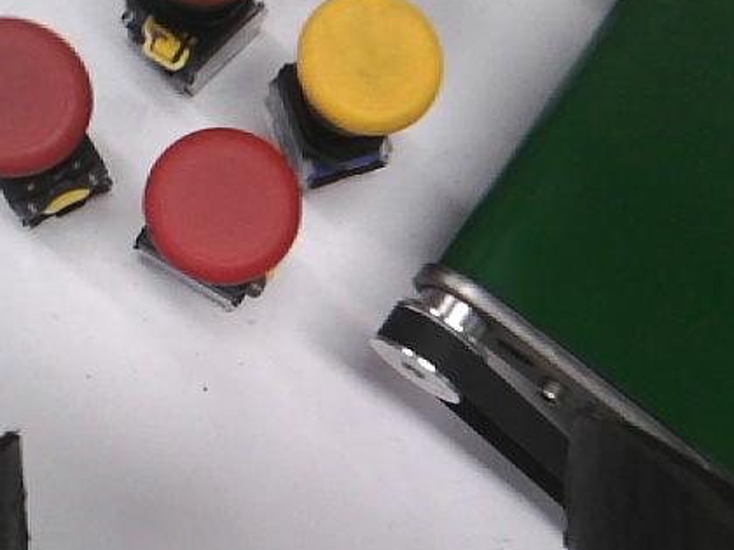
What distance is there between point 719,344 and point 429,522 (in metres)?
0.106

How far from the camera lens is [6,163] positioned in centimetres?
19.4

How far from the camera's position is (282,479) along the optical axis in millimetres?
273

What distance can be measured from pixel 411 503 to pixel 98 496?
0.100 metres

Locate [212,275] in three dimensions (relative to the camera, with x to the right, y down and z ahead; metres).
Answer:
(-0.037, 0.000, 0.203)

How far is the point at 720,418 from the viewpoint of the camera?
0.766ft

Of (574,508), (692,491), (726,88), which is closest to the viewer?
(692,491)

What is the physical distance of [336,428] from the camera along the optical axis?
0.279 metres

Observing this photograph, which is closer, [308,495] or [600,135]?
[600,135]

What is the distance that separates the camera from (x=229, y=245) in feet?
0.668

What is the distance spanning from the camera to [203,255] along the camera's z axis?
202mm

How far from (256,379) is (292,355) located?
0.047ft

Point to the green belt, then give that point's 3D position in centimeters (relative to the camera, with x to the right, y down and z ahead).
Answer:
(712, 220), at (9.2, -1.4, 24.0)

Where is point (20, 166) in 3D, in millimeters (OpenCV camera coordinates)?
(-81, -25, 195)

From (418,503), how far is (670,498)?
7.76 inches

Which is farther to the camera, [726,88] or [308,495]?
[308,495]

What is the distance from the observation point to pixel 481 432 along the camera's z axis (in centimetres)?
24.8

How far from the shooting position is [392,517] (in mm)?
280
